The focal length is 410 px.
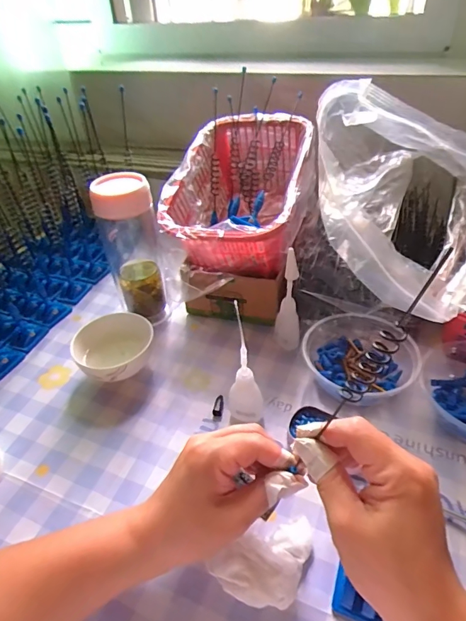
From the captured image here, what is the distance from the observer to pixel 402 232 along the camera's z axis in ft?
1.696

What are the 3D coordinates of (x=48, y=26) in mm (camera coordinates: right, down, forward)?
(-322, -496, 720)

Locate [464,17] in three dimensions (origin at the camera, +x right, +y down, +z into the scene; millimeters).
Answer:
(337, -426, 600)

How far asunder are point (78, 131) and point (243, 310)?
0.372m

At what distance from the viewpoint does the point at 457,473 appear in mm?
362

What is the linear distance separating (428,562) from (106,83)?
0.630m

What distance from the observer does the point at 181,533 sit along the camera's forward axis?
26.8 centimetres

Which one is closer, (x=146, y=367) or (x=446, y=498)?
(x=446, y=498)

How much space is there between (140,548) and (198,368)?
221 millimetres

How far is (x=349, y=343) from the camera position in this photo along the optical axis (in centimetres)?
45.8

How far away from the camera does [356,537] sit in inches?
8.92

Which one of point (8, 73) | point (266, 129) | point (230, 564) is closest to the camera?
point (230, 564)

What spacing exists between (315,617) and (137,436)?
0.213 metres

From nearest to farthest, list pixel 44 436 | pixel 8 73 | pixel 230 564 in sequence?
pixel 230 564 → pixel 44 436 → pixel 8 73

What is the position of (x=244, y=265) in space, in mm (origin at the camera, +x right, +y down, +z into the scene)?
(13, -52, 473)

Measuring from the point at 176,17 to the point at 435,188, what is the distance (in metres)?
0.821

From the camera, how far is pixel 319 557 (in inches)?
12.51

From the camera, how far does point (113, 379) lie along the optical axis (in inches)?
17.10

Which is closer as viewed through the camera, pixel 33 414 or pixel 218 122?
pixel 33 414

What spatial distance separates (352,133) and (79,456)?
0.481 meters

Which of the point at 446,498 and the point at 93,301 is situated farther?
the point at 93,301

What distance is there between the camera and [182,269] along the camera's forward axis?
49.3 centimetres

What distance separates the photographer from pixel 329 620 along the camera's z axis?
11.35 inches
